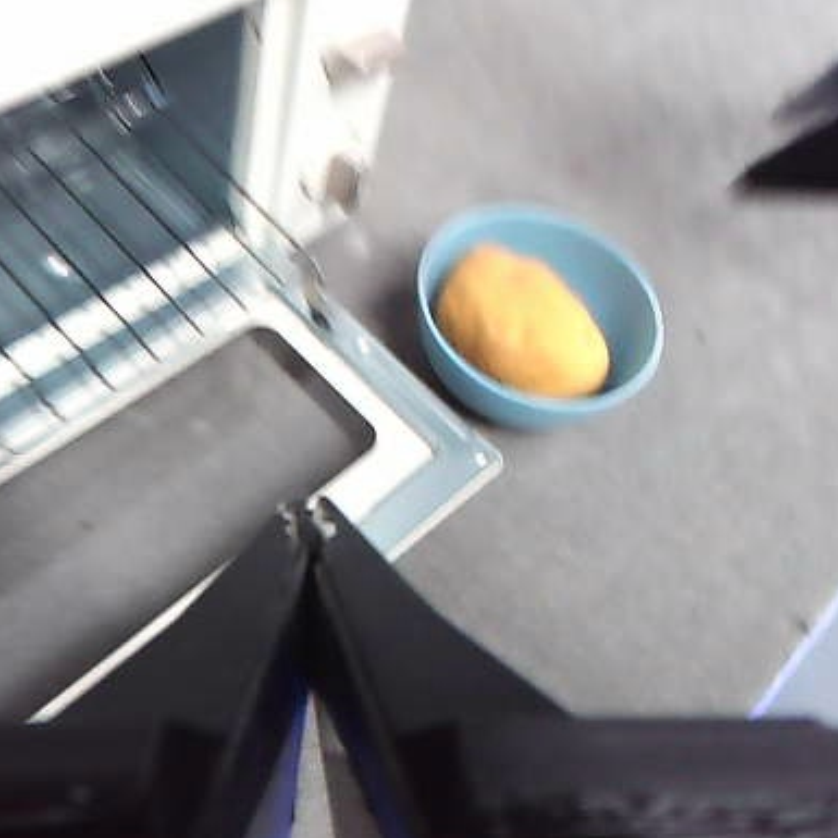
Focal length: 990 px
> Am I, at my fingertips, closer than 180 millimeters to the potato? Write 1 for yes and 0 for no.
0
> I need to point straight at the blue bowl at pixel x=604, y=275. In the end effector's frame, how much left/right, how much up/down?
154 millimeters right and 83 millimeters down
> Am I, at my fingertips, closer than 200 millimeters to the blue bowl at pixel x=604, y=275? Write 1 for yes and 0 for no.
0
